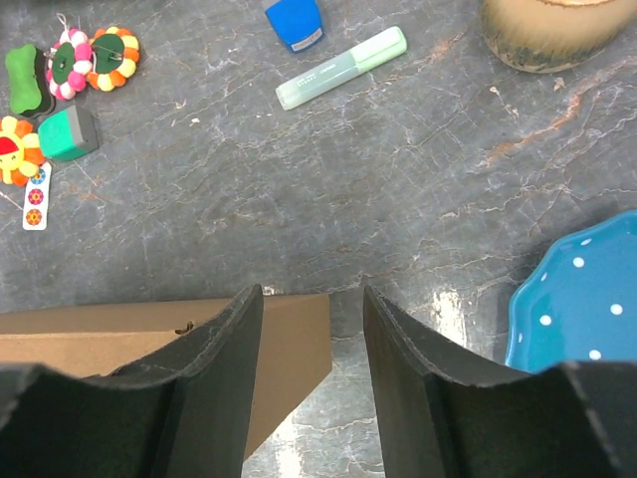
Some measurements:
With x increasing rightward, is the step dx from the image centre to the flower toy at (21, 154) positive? no
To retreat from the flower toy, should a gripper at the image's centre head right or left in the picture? right
